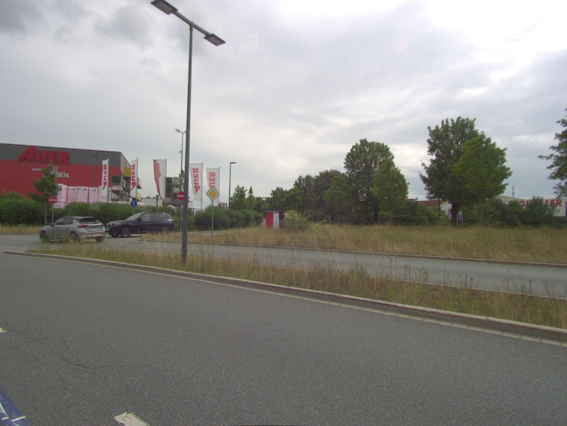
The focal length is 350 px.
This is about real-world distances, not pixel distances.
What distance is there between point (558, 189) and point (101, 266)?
30592mm

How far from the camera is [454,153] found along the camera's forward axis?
1422 inches

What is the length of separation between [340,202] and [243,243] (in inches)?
1354

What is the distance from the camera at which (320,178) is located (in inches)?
2586

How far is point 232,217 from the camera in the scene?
40.5 m

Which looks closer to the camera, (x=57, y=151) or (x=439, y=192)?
(x=439, y=192)

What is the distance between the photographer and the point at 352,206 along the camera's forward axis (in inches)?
2121

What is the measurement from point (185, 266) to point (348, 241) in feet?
30.6

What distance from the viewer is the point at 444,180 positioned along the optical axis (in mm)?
38051

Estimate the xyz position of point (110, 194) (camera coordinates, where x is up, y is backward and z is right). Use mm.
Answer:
(2469, -46285, -23018)

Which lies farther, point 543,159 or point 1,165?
point 1,165

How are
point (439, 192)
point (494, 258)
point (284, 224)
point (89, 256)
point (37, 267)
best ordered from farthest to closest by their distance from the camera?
point (439, 192) → point (284, 224) → point (89, 256) → point (494, 258) → point (37, 267)

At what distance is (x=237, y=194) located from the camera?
146ft

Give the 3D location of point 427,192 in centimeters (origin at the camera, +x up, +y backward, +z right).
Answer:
(237, -4188, 1674)

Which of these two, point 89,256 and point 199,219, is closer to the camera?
point 89,256

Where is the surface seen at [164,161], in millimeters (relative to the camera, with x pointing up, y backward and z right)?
(5105, -35548, -12069)

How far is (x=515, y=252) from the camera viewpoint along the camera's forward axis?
419 inches

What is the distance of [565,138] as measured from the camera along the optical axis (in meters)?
25.6

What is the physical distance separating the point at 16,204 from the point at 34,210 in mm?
1738

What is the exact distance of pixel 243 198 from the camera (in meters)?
44.4

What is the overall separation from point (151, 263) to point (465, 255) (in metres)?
9.47

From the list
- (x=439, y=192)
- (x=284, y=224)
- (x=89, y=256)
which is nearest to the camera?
(x=89, y=256)

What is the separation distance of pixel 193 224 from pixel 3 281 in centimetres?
2699
